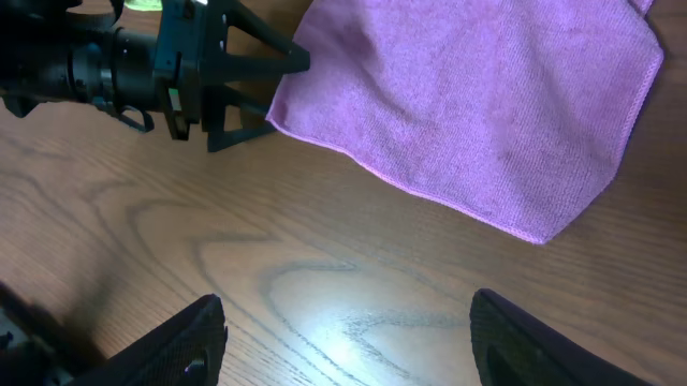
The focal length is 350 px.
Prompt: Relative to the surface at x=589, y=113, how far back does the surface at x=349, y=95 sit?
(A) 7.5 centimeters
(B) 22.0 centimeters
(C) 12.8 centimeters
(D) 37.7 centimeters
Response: (A) 7.5 centimeters

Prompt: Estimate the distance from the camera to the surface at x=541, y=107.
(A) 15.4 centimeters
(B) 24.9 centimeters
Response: (B) 24.9 centimeters

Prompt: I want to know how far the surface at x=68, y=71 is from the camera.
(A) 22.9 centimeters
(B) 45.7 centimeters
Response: (A) 22.9 centimeters

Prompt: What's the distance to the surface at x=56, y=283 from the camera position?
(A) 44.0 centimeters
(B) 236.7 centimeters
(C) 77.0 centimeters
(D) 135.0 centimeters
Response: (A) 44.0 centimeters

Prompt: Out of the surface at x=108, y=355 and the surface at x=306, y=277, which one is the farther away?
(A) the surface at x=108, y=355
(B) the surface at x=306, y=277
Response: (A) the surface at x=108, y=355

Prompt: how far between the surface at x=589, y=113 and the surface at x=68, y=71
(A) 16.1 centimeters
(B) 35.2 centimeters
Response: (B) 35.2 centimeters

